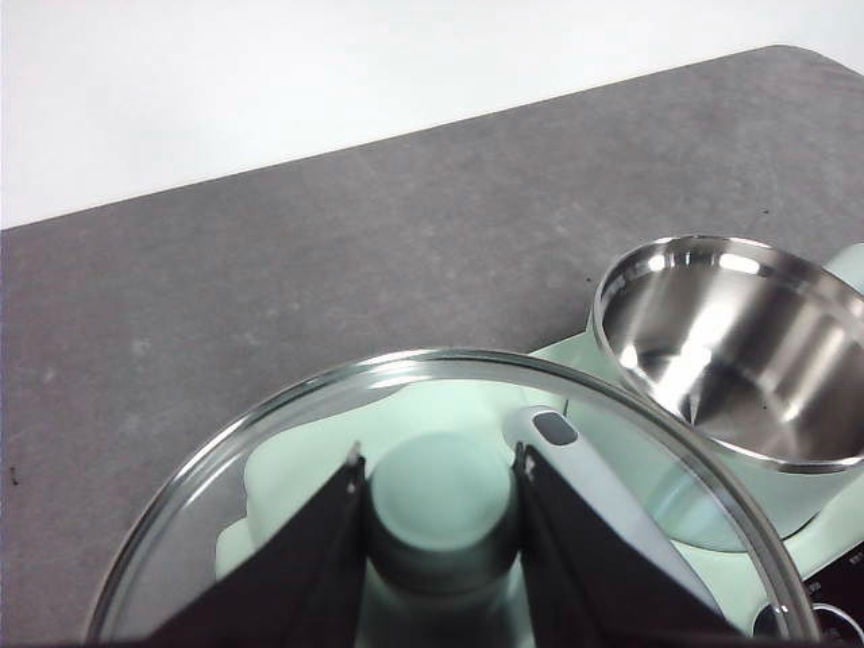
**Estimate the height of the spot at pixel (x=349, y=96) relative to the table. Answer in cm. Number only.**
5.6

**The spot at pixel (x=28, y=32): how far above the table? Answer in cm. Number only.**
16.3

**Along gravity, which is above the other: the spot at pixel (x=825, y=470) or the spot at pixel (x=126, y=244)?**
spot at pixel (x=825, y=470)

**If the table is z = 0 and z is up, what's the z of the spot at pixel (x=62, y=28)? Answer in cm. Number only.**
16.1

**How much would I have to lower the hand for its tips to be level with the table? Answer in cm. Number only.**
25.9

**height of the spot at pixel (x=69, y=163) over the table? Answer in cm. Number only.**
4.8

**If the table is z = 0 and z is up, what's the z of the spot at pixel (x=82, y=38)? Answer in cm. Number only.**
15.1

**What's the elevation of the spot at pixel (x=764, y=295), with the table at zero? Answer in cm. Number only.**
11.4

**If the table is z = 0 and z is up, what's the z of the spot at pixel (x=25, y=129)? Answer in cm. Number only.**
8.6

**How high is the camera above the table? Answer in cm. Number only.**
37.0

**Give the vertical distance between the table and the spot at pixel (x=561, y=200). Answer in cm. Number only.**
0.0

